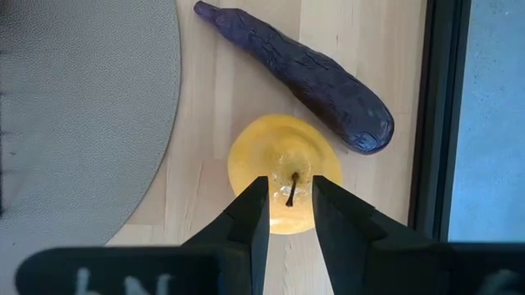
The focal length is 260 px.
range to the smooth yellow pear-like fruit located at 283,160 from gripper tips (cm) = 2.1
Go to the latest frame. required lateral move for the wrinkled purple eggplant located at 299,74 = right
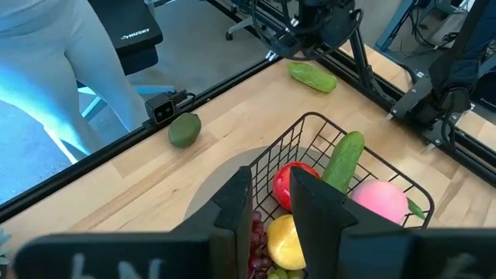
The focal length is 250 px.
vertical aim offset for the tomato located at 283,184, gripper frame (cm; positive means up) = -15.4
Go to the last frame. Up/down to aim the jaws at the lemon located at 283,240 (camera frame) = down
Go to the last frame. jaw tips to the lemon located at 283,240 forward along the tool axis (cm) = 18.4
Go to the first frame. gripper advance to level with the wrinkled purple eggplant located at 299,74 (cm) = 8.4
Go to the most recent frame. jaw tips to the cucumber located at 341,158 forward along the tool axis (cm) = 23.6
